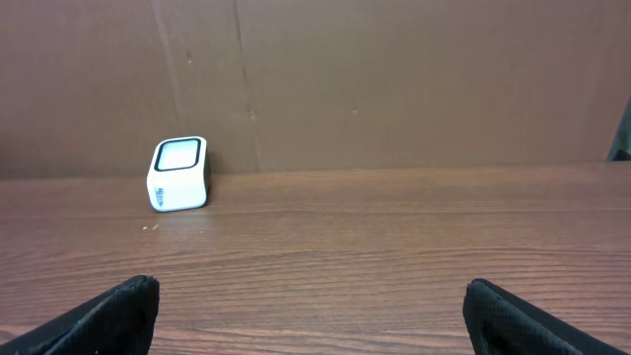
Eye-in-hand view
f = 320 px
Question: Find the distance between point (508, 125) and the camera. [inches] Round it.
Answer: 23 inches

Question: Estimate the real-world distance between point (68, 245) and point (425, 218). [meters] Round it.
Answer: 0.51 meters

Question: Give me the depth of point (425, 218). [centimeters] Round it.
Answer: 46 centimeters

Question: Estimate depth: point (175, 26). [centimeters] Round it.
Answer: 55 centimeters

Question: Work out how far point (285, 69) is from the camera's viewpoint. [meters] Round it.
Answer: 0.56 meters

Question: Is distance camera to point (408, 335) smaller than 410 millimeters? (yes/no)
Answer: yes

